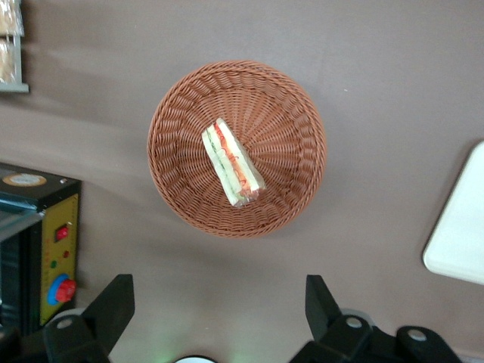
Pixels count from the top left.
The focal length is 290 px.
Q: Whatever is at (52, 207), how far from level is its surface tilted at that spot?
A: about 89°
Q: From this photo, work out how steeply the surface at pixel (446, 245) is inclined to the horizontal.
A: about 1°
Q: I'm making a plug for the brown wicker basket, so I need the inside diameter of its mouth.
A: about 0.273 m
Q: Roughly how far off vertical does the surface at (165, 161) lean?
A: about 30°
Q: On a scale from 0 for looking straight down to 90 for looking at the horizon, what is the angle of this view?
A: about 16°
